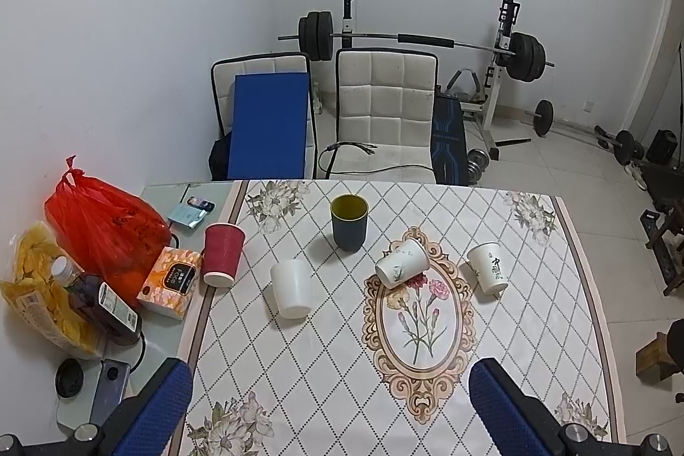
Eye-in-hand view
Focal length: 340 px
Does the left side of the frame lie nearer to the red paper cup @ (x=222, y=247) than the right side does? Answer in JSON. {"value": "yes"}
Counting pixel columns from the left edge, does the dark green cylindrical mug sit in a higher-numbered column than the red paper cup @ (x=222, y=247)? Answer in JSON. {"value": "yes"}
